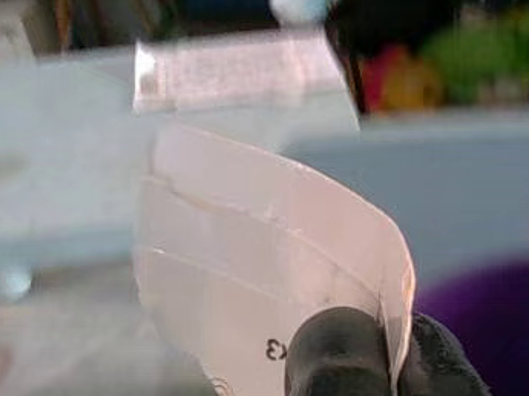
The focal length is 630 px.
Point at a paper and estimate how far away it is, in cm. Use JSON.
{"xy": [241, 68], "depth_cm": 100.3}
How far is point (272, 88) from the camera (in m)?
0.945
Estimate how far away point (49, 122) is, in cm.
89.9
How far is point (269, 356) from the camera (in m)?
0.133
